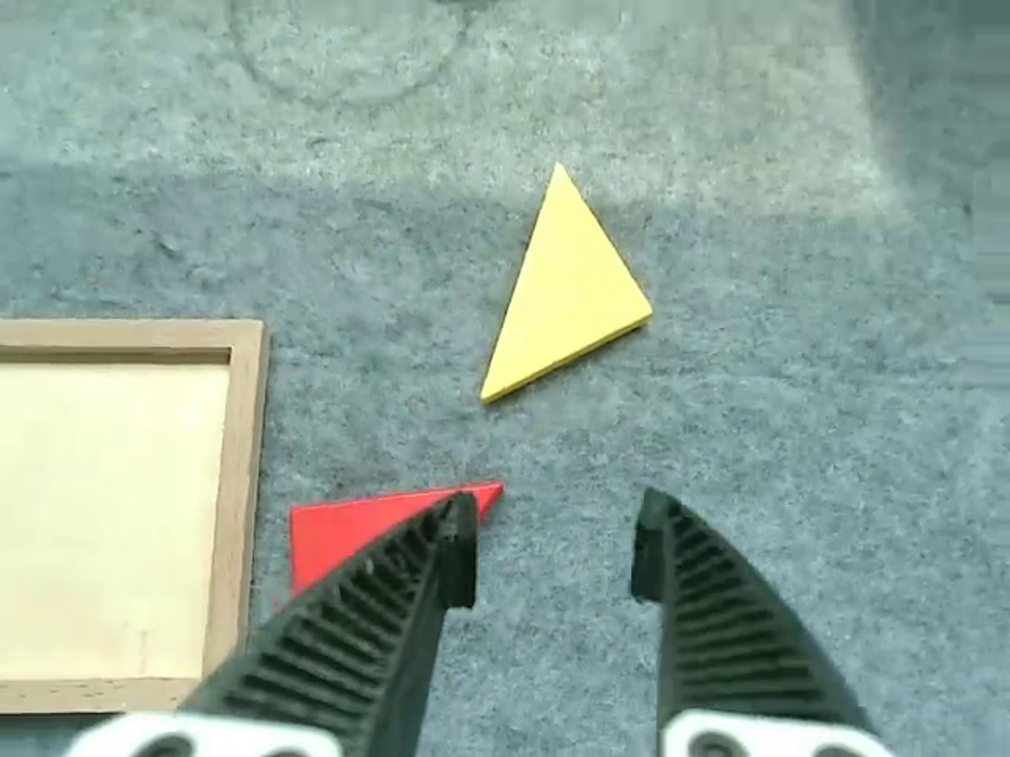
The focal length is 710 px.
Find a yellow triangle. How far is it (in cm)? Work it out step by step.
Location: (576, 298)
Opposite edges: (518, 281), (642, 322)
Apparent span = √((642 − 518)² + (322 − 281)²) = 131 px
Actual span ≈ 4.6 cm
Distance = focal length × actual span / apparent span = 710 × 4.6 / 131 = 24.9 cm
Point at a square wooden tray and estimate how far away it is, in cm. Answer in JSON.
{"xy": [131, 418], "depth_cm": 23.0}
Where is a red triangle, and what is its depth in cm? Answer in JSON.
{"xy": [332, 532], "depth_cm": 21.7}
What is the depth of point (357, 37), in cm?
28.5
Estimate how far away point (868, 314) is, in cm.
25.7
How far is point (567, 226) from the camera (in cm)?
25.9
